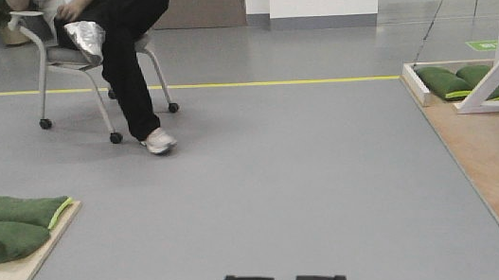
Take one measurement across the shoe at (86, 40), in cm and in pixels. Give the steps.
True size: about 13.0 cm
Edge pixels: (78, 47), (102, 29)
Size in pixels = sqrt((102 - 78)^2 + (47 - 29)^2) = 30 px
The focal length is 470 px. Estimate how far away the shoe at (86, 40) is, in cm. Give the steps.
Depth = focal length * true size / size in pixels = 470 * 13.0 / 30 = 203.7 cm
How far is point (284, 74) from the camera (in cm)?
323.2
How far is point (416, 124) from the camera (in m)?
2.38
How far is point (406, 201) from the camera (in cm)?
178.8
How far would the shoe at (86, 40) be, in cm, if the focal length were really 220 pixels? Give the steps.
Depth = focal length * true size / size in pixels = 220 * 13.0 / 30 = 95.3 cm
